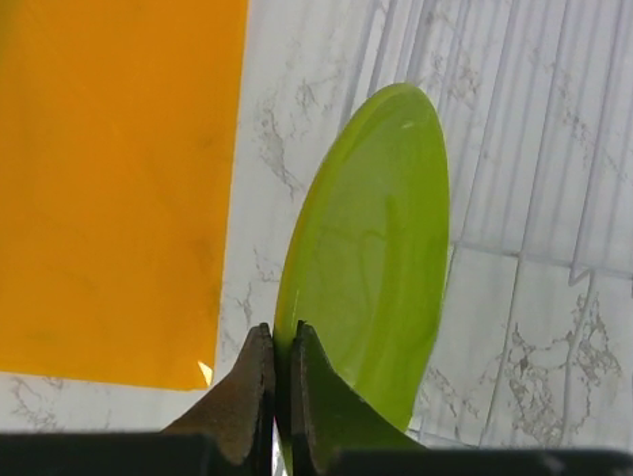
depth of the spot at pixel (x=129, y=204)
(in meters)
0.362 meters.
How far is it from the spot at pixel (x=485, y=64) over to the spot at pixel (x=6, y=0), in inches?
14.0 inches.
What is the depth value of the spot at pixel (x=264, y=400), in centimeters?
9.3 centimeters.
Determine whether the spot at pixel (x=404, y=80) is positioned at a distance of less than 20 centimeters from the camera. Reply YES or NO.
NO.
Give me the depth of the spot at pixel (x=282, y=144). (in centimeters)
35.8 centimeters.
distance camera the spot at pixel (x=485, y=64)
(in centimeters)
35.0 centimeters.
